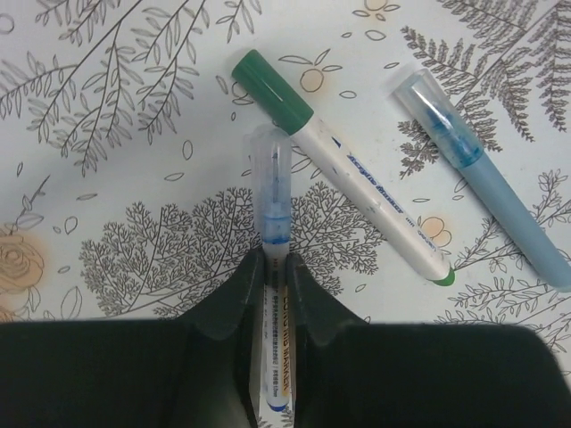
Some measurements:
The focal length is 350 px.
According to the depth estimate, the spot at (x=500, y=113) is 13.4cm from the camera.
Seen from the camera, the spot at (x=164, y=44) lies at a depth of 12.2cm.
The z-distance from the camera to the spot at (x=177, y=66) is 12.5cm.
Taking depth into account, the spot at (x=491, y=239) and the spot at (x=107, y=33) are 17.3cm apart.
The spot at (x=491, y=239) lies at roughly 15.3cm from the camera.
